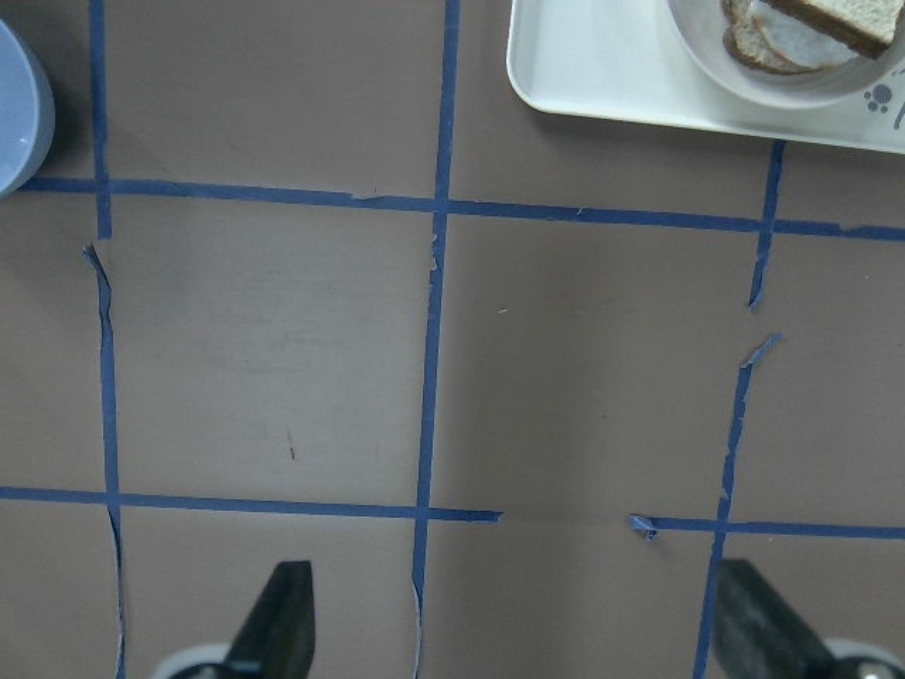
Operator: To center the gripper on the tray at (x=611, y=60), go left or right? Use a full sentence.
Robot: Relative to my fingers, the tray is on my right.
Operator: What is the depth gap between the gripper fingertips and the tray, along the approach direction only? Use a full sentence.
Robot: Along where the gripper points, the separation between its tips and the tray is 319 millimetres.
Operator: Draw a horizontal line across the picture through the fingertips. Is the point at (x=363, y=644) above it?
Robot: No.
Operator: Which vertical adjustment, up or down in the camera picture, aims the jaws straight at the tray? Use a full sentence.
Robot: Seen from the hand camera, aiming at the tray calls for a shift up.
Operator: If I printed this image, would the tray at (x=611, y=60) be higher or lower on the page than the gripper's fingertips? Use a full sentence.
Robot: The tray at (x=611, y=60) is higher in the image.
